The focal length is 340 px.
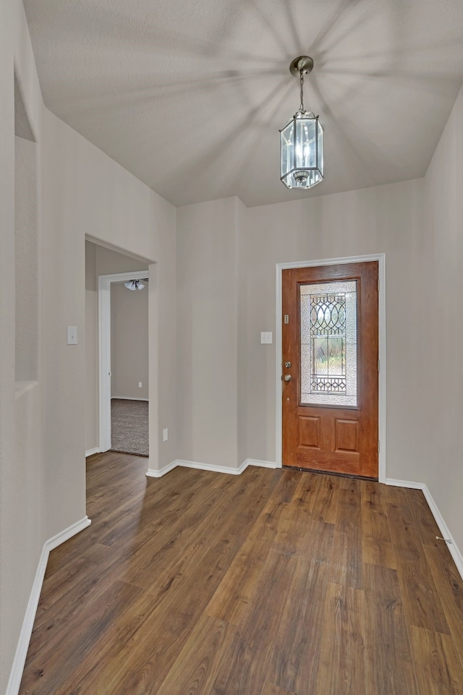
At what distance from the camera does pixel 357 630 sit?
155 centimetres

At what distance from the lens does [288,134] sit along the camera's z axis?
180cm

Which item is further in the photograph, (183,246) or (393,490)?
(183,246)

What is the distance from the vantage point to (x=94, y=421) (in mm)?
4031

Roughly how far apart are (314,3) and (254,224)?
2182 mm

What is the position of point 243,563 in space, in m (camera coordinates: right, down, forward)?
(0.07, 1.27, 2.02)

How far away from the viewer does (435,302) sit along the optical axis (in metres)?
2.68

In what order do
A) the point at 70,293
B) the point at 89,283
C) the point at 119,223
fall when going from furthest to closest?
the point at 89,283 > the point at 119,223 > the point at 70,293

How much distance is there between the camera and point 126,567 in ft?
6.48

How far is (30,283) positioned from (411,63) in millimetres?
2334

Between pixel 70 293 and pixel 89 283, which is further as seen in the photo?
pixel 89 283

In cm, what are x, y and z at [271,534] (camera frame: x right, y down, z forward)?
(27, 126, 231)

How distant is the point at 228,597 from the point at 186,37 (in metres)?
2.76

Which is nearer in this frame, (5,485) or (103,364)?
(5,485)

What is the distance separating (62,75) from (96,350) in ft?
9.00

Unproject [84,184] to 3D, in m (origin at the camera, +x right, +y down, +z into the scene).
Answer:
(-1.04, -1.15, 2.43)

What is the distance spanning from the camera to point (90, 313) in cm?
400

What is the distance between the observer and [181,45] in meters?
1.67

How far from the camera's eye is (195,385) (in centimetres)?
355

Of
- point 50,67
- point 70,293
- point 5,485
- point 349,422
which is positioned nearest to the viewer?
point 5,485

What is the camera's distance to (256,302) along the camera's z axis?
11.9 ft

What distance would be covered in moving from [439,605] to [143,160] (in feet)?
11.1

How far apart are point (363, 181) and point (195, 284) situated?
6.00 ft
